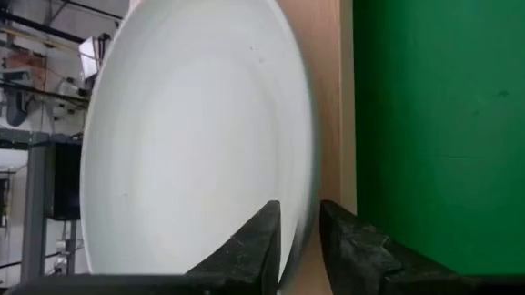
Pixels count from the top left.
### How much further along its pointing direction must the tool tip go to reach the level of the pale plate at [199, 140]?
Approx. 7.4 cm.

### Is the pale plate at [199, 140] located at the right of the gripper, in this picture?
no

